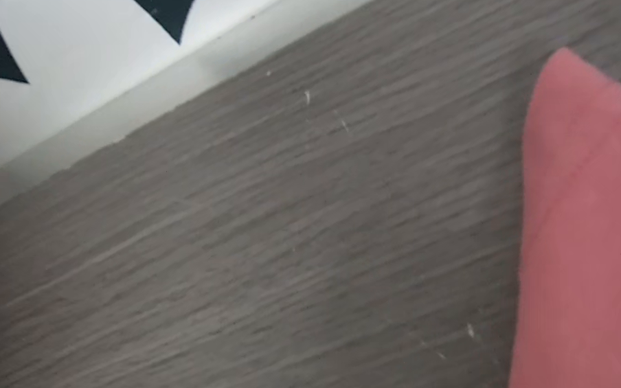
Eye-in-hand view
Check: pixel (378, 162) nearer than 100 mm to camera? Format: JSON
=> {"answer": false}
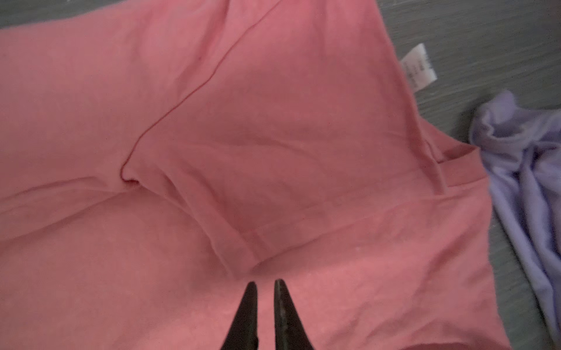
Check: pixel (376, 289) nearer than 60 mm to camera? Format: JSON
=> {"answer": false}
